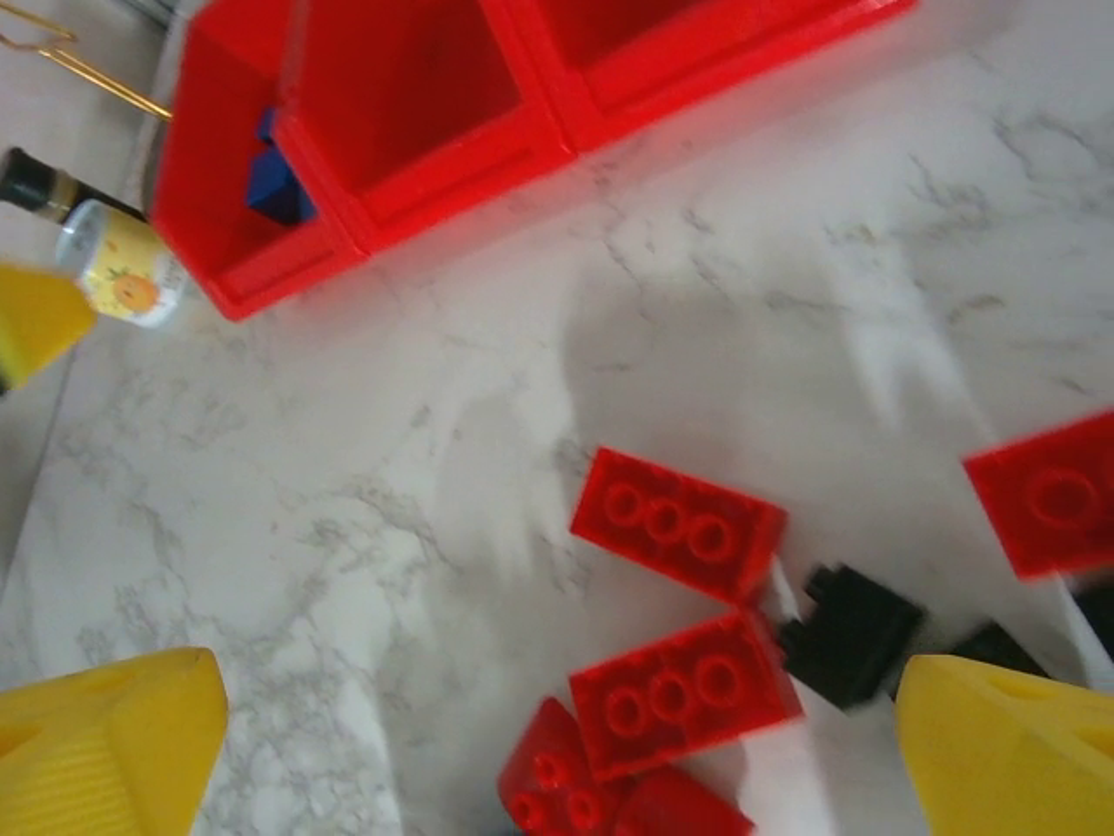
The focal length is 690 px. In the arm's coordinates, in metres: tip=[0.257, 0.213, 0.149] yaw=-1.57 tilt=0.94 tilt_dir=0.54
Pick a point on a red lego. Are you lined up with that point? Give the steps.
Red lego: at (1046, 486)
Going straight down, the gripper lands at: (797, 677)
Gap right in the picture ≈ 0.060 m
Gap up in the picture ≈ 0.044 m
Picture right, in the arm's axes = (cos(yaw), sin(yaw)) = (cos(-1.57), sin(-1.57)) = (0.001, -1.000)
Picture up, in the arm's axes = (-sin(yaw), cos(yaw)) = (1.000, 0.001)
Move = gap right × picture right + gap up × picture up = 0.060 × (0.001, -1.000) + 0.044 × (1.000, 0.001) = (0.044, -0.060) m
Goal = tip + move = (0.257, 0.213) + (0.044, -0.060) = (0.301, 0.153) m
Distance to move = √(0.044² + (-0.060)²) = 0.074 m
Lined up (within 0.02 m)? 0.074 ≥ 0.02, so no
